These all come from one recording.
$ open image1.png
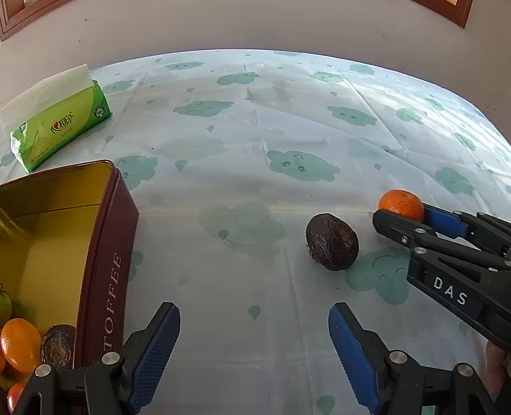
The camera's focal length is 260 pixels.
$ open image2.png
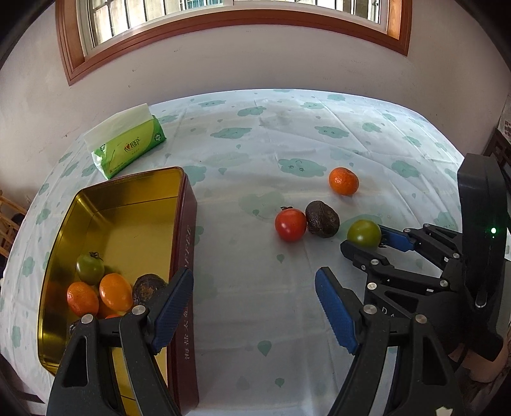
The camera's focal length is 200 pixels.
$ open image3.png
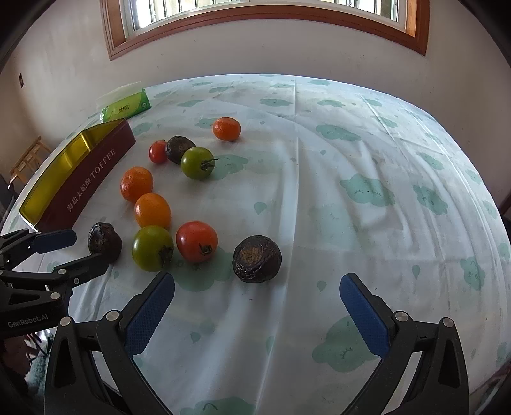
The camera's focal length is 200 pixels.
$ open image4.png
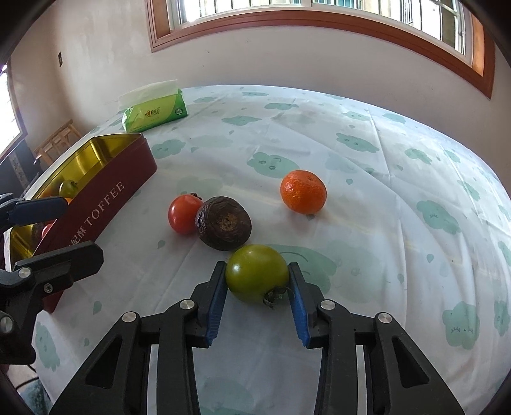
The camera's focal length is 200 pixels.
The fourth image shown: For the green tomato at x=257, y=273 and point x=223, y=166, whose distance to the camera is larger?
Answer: point x=223, y=166
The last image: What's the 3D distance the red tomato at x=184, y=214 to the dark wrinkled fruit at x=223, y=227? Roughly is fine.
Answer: about 3 centimetres
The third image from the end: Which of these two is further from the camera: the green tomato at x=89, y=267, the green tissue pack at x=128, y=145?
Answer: the green tissue pack
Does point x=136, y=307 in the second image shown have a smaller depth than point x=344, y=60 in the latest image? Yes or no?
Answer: yes
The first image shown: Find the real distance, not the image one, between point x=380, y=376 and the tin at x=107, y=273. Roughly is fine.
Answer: about 14 centimetres
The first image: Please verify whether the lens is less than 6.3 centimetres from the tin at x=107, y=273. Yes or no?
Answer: no
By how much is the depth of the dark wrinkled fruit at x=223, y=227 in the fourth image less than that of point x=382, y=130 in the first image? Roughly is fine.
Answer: 16 centimetres
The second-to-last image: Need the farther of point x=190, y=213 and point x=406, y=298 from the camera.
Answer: point x=190, y=213
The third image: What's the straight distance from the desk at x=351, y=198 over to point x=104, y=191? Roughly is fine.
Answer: about 31 centimetres
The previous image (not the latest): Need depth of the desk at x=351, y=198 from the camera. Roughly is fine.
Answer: about 18 centimetres
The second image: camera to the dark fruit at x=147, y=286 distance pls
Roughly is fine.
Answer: about 15 centimetres
